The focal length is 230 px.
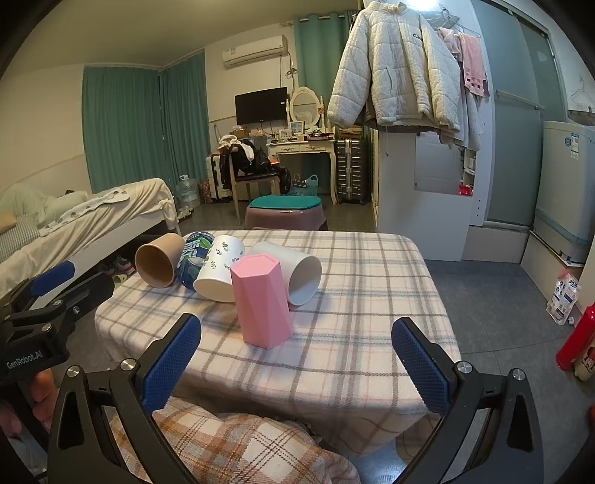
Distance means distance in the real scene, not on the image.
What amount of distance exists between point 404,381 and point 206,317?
0.264 meters

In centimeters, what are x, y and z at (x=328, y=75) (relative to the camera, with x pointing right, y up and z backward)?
(36.1, 206.7, -212.2)

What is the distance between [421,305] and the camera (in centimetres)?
28.1

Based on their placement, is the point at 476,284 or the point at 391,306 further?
the point at 476,284

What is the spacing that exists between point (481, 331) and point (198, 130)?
3.881 m

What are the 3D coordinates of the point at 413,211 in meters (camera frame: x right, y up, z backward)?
(0.669, 0.222, -1.192)

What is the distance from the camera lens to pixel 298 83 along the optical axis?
89.08 inches

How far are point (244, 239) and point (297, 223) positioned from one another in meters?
0.371

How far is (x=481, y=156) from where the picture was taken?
0.934m

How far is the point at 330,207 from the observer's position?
2.373 metres

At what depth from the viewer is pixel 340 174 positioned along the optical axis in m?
2.310

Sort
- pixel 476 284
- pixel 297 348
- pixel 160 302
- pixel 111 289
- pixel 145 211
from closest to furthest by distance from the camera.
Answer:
pixel 111 289 → pixel 297 348 → pixel 160 302 → pixel 476 284 → pixel 145 211

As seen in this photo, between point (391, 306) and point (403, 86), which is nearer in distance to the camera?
point (391, 306)

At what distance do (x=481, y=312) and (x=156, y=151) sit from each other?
430.6 centimetres

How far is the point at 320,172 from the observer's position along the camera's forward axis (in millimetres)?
2518

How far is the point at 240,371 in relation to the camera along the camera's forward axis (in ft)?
0.716

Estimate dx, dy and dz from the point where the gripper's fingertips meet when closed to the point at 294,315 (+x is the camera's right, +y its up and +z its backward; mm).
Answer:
(-6, -51, -165)

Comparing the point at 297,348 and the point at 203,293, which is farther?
the point at 203,293

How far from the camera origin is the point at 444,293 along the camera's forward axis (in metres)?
1.013

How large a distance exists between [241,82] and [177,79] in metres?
1.312

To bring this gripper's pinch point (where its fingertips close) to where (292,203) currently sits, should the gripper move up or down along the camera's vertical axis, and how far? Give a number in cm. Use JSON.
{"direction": "up", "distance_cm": 22.8}

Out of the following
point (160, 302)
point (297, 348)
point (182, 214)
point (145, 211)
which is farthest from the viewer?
point (182, 214)

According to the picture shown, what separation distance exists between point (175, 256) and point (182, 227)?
2083 mm

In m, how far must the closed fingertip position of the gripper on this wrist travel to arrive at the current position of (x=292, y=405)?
0.134

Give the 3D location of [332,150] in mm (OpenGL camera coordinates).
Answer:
(360, 1018, -2194)

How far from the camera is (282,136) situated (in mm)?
2461

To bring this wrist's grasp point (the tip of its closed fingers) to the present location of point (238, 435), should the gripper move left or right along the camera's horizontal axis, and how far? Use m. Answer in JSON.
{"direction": "left", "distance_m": 0.054}
